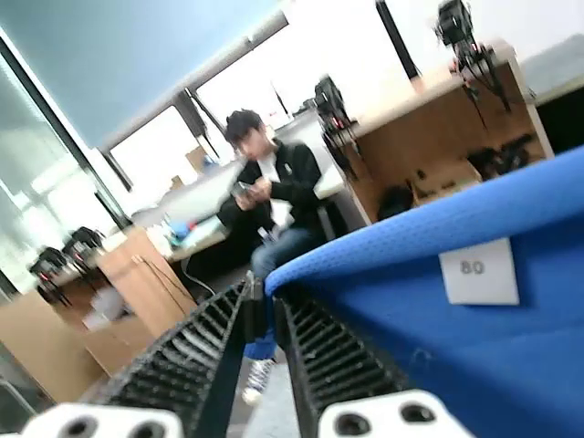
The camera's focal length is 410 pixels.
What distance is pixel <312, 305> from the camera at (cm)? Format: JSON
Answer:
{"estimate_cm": 11.4}
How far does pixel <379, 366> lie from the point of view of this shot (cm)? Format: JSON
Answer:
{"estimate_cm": 8.8}
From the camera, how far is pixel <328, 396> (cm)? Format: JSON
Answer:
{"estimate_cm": 8.2}
